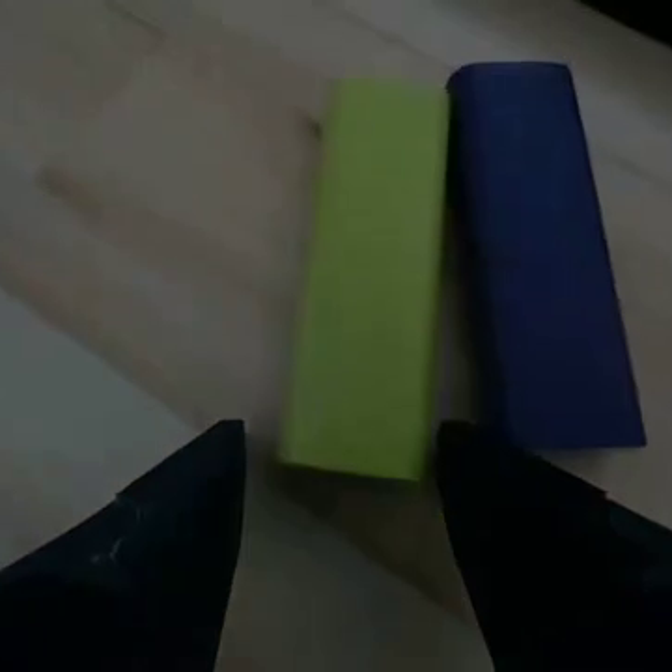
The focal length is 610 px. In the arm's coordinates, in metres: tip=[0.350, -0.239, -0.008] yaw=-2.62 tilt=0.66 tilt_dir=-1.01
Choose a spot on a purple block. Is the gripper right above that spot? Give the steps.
Purple block: at (542, 252)
Going straight down, the gripper lands at: (344, 443)
Gap right in the picture ≈ 0.035 m
Gap up in the picture ≈ 0.031 m
Picture right, in the arm's axes = (cos(yaw), sin(yaw)) = (cos(-2.62), sin(-2.62)) = (-0.867, -0.498)
Picture up, in the arm's axes = (-sin(yaw), cos(yaw)) = (0.498, -0.867)
Move = gap right · picture right + gap up · picture up = 0.035 · (-0.867, -0.498) + 0.031 · (0.498, -0.867) = (-0.015, -0.044) m
New position = tip + move = (0.350, -0.239) + (-0.015, -0.044) = (0.335, -0.283) m
Length of the move = √((-0.015)² + (-0.044)²) = 0.046 m
Lined up (within 0.02 m)? 0.046 ≥ 0.02, so no
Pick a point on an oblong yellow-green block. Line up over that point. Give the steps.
Oblong yellow-green block: at (370, 280)
Going straight down, the gripper lands at: (344, 443)
Gap right in the picture ≈ 0.005 m
Gap up in the picture ≈ 0.026 m
Picture right, in the arm's axes = (cos(yaw), sin(yaw)) = (cos(-2.62), sin(-2.62)) = (-0.867, -0.498)
Picture up, in the arm's axes = (-sin(yaw), cos(yaw)) = (0.498, -0.867)
Move = gap right · picture right + gap up · picture up = 0.005 · (-0.867, -0.498) + 0.026 · (0.498, -0.867) = (0.009, -0.025) m
New position = tip + move = (0.350, -0.239) + (0.009, -0.025) = (0.359, -0.264) m
Length of the move = √(0.009² + (-0.025)²) = 0.027 m
Already lined up (within 0.02 m)? 0.027 ≥ 0.02, so no
